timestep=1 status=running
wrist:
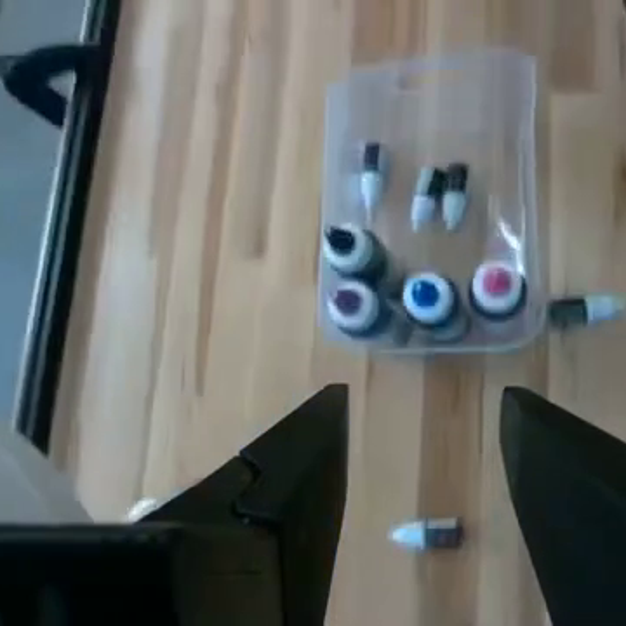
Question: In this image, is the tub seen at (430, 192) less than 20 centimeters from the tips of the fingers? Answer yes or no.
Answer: no

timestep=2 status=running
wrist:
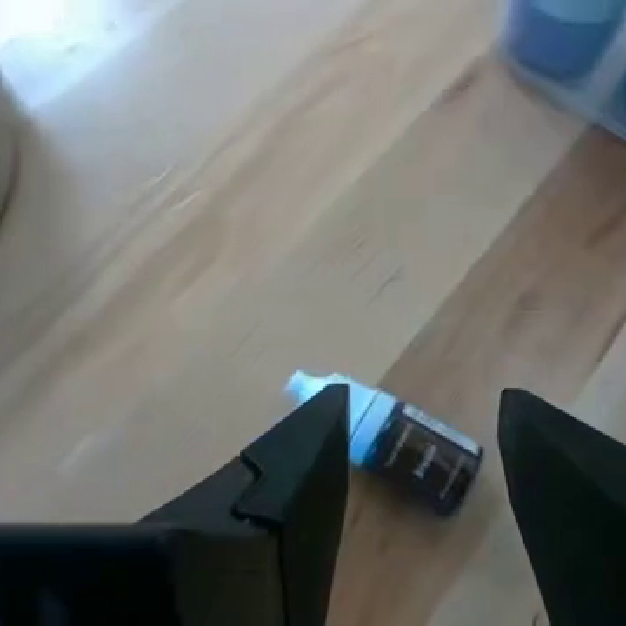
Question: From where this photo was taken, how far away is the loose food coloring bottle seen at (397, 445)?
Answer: 13.1 centimeters

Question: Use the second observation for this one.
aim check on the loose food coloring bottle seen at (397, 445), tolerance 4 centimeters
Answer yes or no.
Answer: yes

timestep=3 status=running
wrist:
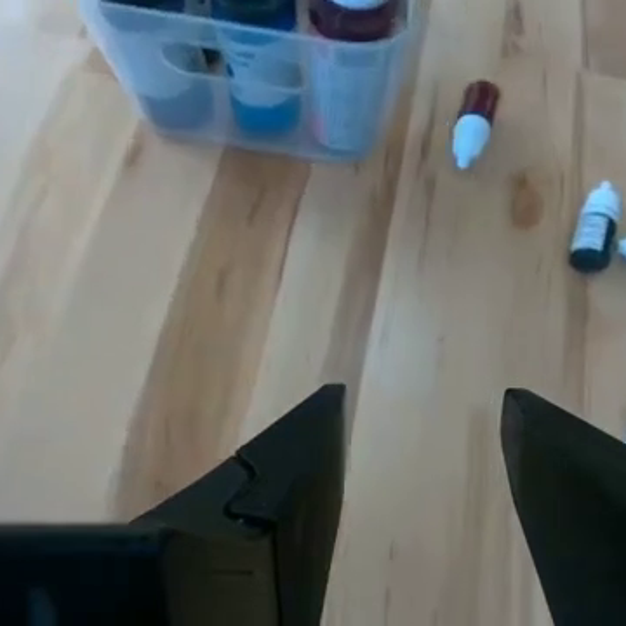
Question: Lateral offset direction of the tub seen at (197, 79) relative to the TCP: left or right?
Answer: left

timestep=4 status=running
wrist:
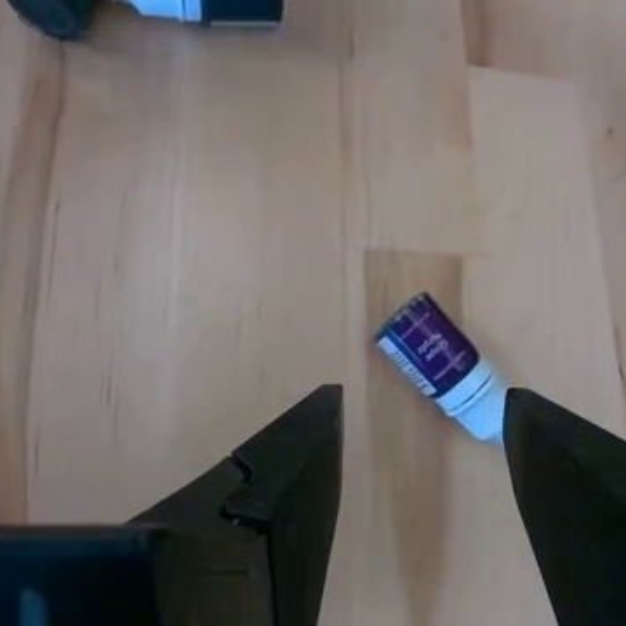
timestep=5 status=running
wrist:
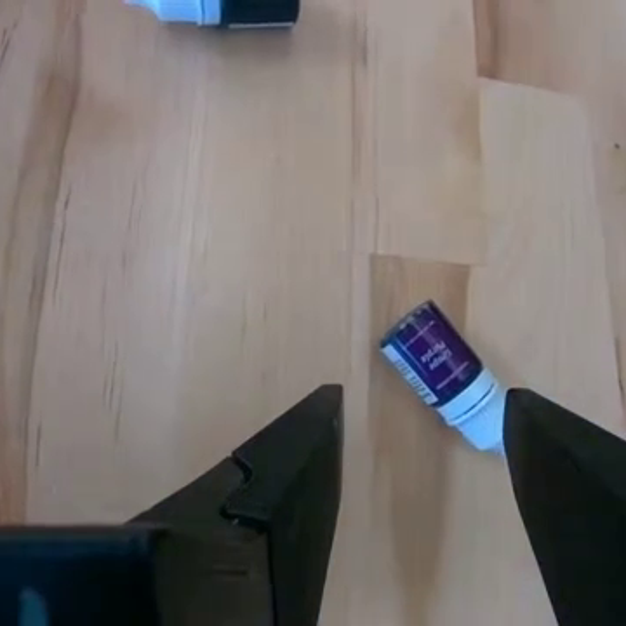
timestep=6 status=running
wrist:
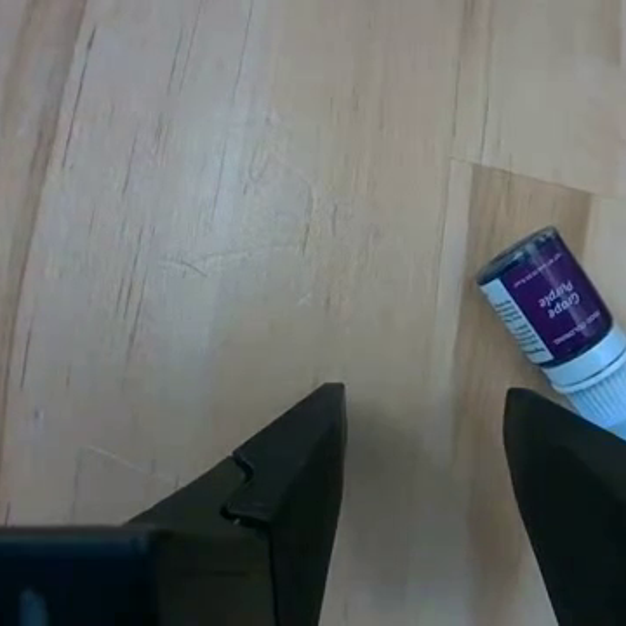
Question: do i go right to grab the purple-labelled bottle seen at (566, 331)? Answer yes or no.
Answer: yes

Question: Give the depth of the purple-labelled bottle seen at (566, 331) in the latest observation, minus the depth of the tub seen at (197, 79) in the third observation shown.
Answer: -12.3 centimeters

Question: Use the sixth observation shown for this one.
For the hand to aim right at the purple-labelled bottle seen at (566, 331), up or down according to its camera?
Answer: up

